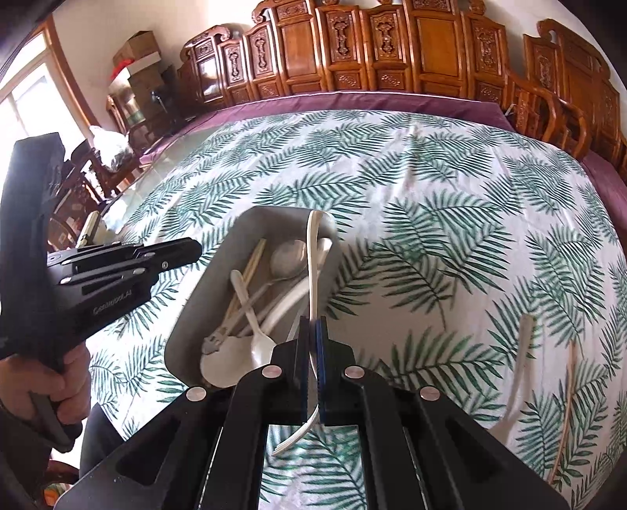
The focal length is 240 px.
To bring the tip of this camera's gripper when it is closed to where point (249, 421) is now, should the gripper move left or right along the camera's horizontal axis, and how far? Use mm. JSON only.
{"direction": "left", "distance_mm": 19}

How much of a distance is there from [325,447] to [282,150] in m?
0.497

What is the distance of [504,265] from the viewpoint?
8.57 inches

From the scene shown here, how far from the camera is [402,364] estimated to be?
7.69 inches

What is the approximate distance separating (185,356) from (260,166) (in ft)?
1.205

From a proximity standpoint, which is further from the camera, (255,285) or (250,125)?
(250,125)

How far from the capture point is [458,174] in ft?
1.037

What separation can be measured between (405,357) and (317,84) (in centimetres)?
132.7

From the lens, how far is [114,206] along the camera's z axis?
599 millimetres

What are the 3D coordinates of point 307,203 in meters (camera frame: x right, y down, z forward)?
(-0.007, -0.089, 0.341)

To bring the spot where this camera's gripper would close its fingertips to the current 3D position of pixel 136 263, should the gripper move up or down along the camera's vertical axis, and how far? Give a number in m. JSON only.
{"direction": "up", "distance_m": 0.037}

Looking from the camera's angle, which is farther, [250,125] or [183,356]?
[250,125]

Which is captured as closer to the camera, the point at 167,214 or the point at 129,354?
the point at 129,354

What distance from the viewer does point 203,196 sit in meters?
0.430

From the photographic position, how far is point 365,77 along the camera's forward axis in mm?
897

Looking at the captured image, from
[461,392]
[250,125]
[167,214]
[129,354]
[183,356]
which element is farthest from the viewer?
[250,125]

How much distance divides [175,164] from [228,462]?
77.5 centimetres

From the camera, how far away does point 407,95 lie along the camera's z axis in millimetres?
808

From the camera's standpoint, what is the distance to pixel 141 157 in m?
1.206

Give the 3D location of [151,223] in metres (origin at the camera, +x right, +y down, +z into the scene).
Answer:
(-0.351, -0.090, 0.437)

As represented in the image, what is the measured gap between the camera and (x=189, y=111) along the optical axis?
141.1cm

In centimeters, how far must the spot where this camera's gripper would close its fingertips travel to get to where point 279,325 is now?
10.3

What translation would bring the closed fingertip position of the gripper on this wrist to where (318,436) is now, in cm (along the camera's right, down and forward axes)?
(0.4, 11.4, 4.4)

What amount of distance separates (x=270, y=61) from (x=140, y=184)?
1025 millimetres

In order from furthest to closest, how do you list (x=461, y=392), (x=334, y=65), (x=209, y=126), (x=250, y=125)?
(x=209, y=126)
(x=334, y=65)
(x=250, y=125)
(x=461, y=392)

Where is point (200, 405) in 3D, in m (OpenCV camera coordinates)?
(-0.035, 0.045, 0.061)

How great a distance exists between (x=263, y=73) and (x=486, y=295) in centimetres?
151.2
